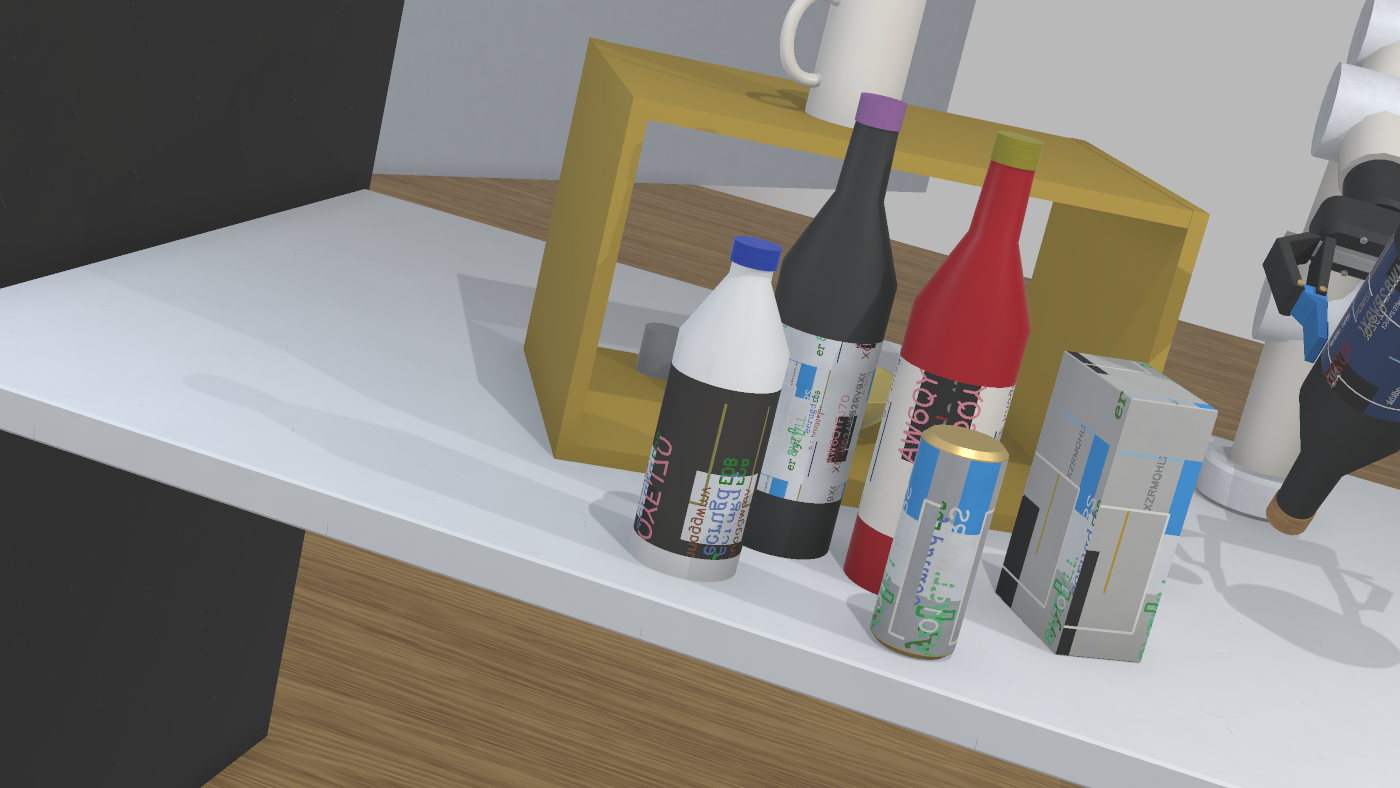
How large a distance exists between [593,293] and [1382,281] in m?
0.510

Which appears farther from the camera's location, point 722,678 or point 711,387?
point 722,678

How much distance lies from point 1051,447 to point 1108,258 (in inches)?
11.95

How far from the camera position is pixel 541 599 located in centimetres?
126.9

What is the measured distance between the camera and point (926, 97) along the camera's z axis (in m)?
6.773

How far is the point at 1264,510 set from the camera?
67.06 inches

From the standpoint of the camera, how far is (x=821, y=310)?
1.321 m

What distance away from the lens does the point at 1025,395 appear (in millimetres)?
1722

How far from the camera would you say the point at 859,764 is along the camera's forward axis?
259.3cm

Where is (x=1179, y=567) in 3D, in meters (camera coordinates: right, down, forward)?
(0.353, 0.128, 1.540)

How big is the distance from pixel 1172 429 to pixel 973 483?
0.147m

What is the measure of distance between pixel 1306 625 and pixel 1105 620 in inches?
9.57

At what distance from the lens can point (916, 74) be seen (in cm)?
669.3

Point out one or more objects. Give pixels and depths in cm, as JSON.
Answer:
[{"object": "can", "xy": [938, 541], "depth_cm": 122.6}]

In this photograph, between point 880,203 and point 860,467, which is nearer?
point 880,203

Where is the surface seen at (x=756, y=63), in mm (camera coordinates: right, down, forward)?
(166, -969, 6132)

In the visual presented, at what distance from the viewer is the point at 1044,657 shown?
1301 mm

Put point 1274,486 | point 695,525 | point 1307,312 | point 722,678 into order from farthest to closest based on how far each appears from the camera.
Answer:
point 722,678 → point 1274,486 → point 1307,312 → point 695,525
